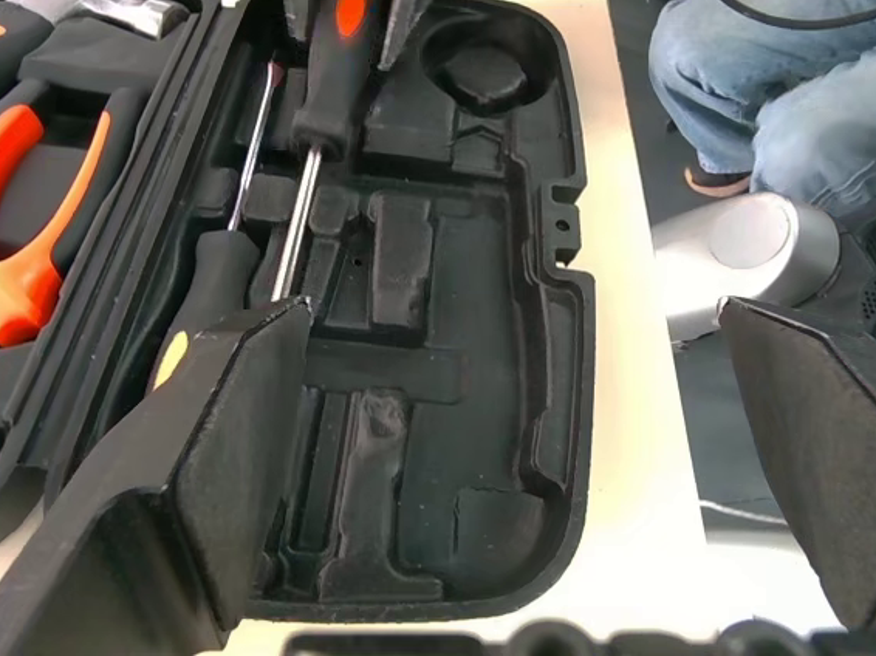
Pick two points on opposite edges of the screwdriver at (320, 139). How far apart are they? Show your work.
Actual span ≈ 2.2 cm
Edges: (292, 133), (352, 146)
Span in pixels = √((352 − 292)² + (146 − 133)²) = 61 px
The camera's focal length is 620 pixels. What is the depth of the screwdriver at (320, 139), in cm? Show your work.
Distance from the camera = focal length × actual span ÷ span in pixels = 620 × 2.2 ÷ 61 = 22.4 cm
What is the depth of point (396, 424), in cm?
17.6
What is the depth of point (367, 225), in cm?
21.3
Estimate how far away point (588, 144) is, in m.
0.273
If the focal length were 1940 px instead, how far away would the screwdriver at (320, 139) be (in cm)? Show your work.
Distance from the camera = focal length × actual span ÷ span in pixels = 1940 × 2.2 ÷ 61 = 70.0 cm
